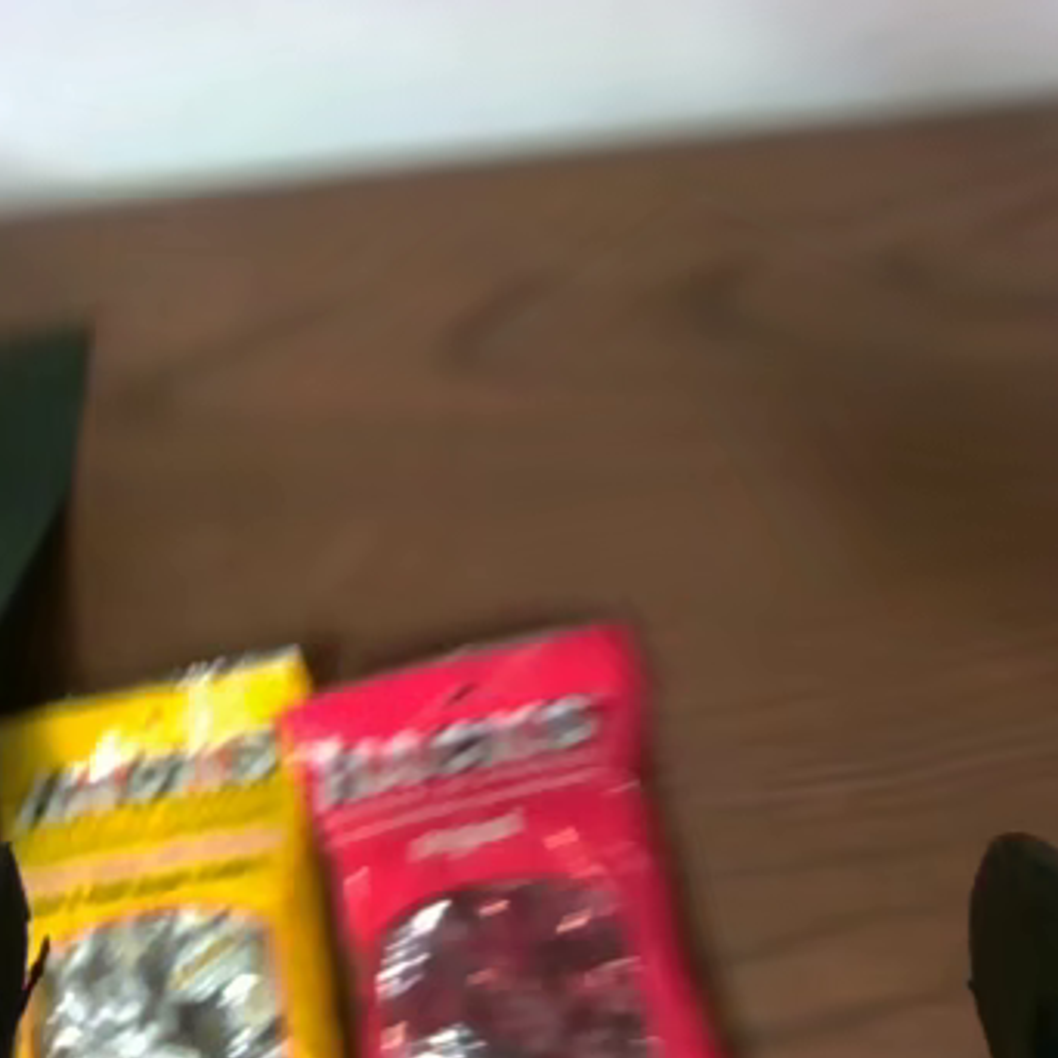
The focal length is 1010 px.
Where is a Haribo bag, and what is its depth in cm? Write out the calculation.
Location: (468, 759)
Endpoints: (345, 937), (659, 867)
Size in the image = sqrt((659 - 345)**2 + (937 - 867)**2) = 322 px
True size ~ 9.7 cm
Distance = focal length * true size / size in the image = 1010 * 9.7 / 322 = 30.4 cm
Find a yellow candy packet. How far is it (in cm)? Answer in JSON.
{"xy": [153, 808], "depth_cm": 32.7}
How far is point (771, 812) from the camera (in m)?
0.320
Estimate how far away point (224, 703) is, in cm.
33.9
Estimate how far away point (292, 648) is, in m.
0.362
